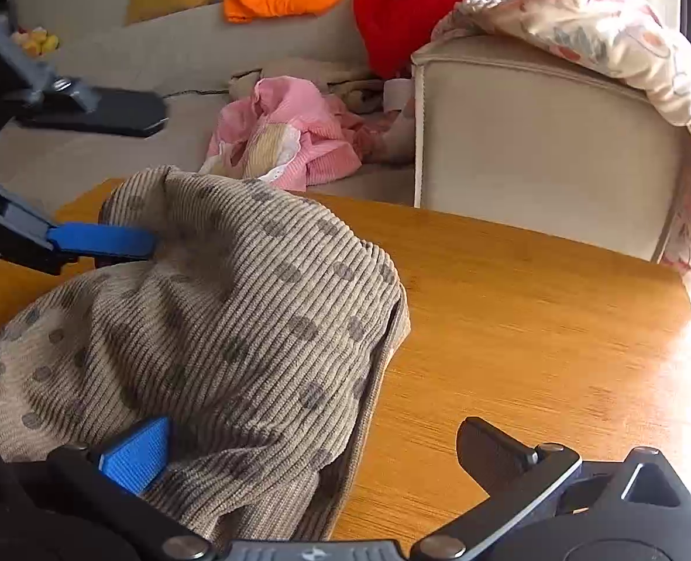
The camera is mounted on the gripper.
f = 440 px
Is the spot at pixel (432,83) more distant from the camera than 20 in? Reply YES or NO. NO
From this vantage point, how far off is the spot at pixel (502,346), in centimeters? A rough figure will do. Around 22 cm.
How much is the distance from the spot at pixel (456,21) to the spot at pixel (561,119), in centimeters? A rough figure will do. Estimated: 25 cm.
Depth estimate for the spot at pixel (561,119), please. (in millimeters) 299 mm from the camera.
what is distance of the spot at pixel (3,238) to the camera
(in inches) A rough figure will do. Roughly 7 in.
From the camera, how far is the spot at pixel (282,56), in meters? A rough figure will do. 0.97 m from the camera.
